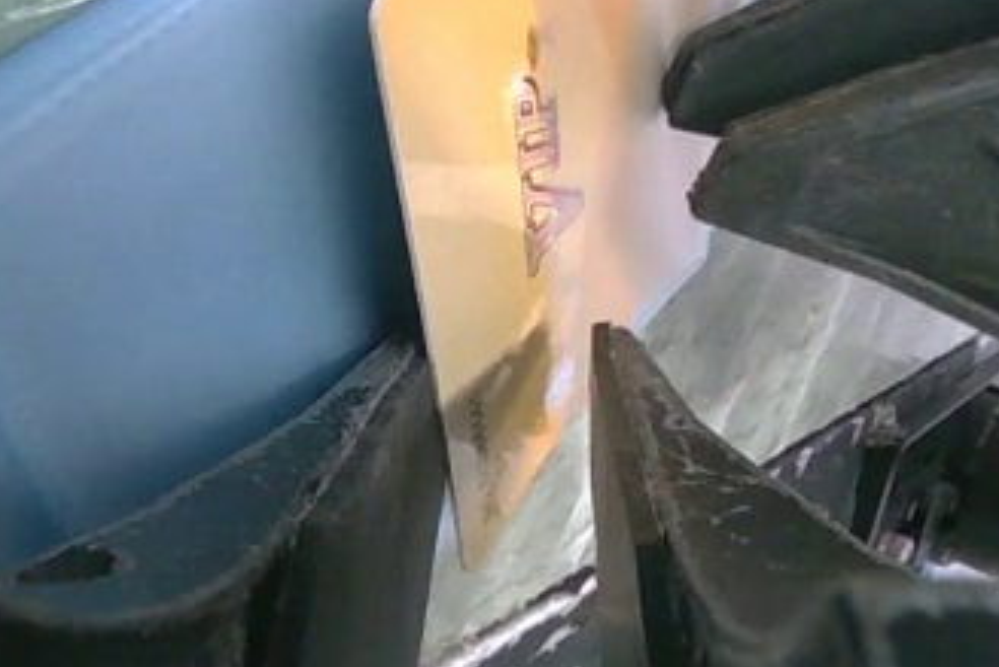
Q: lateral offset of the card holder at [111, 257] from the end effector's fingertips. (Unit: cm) 4.0 cm left
